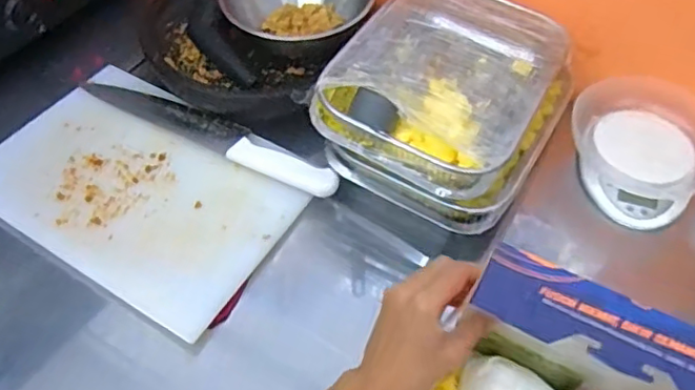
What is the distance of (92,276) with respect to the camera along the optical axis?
610 mm

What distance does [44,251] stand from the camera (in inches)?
24.28

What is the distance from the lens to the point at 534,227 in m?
0.863

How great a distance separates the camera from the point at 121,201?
666mm

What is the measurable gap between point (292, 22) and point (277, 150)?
20.6cm

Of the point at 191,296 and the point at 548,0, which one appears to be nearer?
the point at 191,296

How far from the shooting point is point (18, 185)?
25.79 inches

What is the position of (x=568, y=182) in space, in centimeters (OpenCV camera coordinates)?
(28.2, -2.0, 84.6)

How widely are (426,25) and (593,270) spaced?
0.386 meters

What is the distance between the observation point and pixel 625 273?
845 mm

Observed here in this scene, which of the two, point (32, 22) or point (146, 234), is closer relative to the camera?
point (146, 234)

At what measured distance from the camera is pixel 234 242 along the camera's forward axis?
2.127 ft

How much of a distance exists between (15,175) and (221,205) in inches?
9.20

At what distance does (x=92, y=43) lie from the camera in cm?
86.9

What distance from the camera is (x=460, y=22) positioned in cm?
75.4

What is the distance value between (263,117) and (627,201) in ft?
1.383

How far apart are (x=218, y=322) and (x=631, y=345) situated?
1.206 feet

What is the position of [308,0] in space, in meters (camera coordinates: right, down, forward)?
(-0.055, -0.262, 0.818)

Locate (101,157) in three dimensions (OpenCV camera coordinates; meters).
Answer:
(-0.285, -0.044, 0.694)

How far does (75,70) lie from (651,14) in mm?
758

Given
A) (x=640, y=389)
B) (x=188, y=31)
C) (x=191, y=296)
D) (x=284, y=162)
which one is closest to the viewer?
(x=640, y=389)

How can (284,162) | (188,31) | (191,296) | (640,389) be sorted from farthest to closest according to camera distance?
1. (188,31)
2. (284,162)
3. (191,296)
4. (640,389)

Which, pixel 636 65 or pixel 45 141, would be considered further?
pixel 636 65
